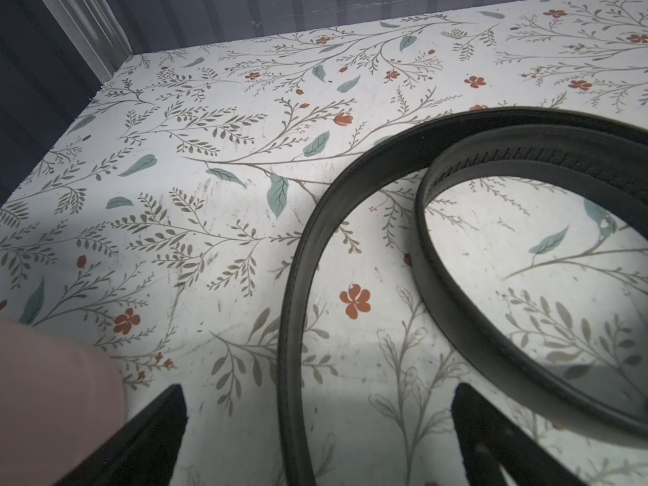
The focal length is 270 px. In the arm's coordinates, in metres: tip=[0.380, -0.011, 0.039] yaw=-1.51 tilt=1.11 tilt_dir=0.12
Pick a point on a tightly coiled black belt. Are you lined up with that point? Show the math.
Tightly coiled black belt: pixel (613, 163)
Going straight down, the gripper lands at: (325, 408)
Error right in the image ≈ 0.156 m
Error up in the image ≈ 0.100 m
Image right, in the arm's axes = (cos(yaw), sin(yaw)) = (cos(-1.51), sin(-1.51)) = (0.061, -0.998)
Image up, in the arm's axes = (-sin(yaw), cos(yaw)) = (0.998, 0.061)
Move = error right · image right + error up · image up = 0.156 · (0.061, -0.998) + 0.100 · (0.998, 0.061) = (0.109, -0.150) m
New position = tip + move = (0.380, -0.011) + (0.109, -0.150) = (0.489, -0.161) m
Length of the move = √(0.109² + (-0.150)²) = 0.185 m
Lined up (within 0.02 m)? 0.185 ≥ 0.02, so no
